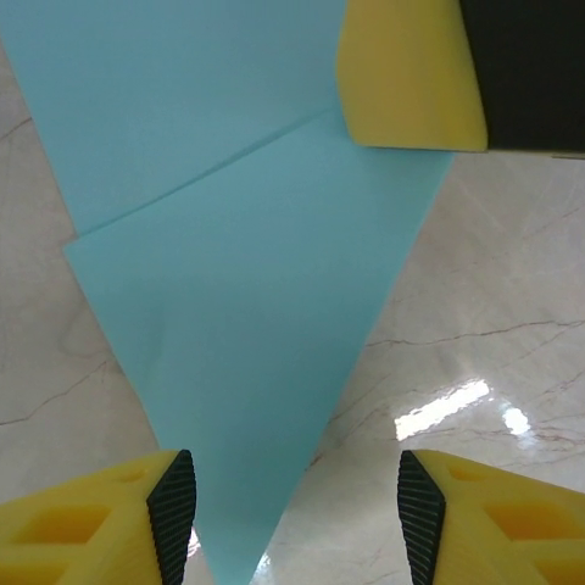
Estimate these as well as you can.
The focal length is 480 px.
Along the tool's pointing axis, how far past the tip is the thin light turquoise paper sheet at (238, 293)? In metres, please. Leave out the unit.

0.032

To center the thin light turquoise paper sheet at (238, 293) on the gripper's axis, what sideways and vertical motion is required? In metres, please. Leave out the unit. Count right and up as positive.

[-0.013, 0.024]

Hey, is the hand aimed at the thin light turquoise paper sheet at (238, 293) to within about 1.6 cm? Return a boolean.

false

